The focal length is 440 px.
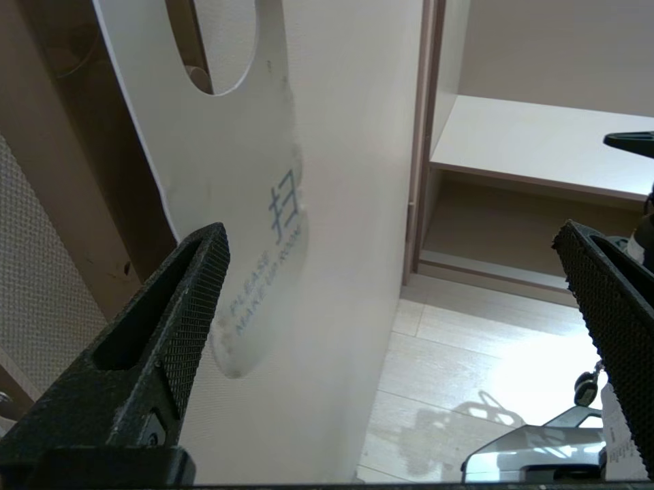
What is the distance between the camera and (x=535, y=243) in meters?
1.43

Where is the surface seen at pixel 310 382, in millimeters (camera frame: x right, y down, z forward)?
(-18, 174, 555)

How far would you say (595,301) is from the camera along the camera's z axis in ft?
0.34

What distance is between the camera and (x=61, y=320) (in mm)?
158

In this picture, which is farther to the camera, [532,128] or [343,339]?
[532,128]

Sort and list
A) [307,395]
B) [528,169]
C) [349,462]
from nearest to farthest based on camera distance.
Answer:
1. [307,395]
2. [349,462]
3. [528,169]

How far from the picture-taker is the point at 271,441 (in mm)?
452

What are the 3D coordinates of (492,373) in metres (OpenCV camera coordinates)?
(0.441, 0.343, 1.136)

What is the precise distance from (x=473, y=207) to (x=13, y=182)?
5.130 ft

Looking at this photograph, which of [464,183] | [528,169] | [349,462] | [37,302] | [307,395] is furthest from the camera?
[464,183]

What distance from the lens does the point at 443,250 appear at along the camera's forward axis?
1.41 metres

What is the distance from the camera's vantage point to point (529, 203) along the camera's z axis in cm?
158.4

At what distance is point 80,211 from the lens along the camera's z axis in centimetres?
14.6

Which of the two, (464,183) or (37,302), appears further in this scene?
(464,183)

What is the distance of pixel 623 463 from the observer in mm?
476

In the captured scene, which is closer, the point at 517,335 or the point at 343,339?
the point at 343,339

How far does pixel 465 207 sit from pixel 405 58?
2.700ft

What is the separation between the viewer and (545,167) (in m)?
1.16

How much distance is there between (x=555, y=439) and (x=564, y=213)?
3.238 ft

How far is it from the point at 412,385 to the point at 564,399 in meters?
0.39

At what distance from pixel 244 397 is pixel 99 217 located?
27.4cm

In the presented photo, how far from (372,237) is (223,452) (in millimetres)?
517

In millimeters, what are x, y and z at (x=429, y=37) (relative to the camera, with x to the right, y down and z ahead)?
(233, -467, 984)
